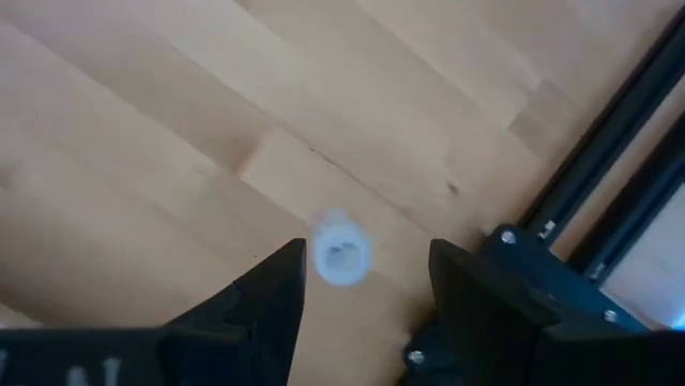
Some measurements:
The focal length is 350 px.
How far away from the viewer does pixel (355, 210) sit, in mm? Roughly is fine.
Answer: Roughly 251 mm.
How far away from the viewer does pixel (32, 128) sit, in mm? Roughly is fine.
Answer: Roughly 225 mm.
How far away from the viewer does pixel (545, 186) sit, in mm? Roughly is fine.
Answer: Roughly 259 mm.
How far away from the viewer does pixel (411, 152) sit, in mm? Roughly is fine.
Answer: Roughly 248 mm.
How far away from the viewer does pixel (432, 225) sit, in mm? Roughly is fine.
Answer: Roughly 258 mm.
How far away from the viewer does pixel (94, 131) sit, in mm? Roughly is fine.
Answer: Roughly 229 mm.
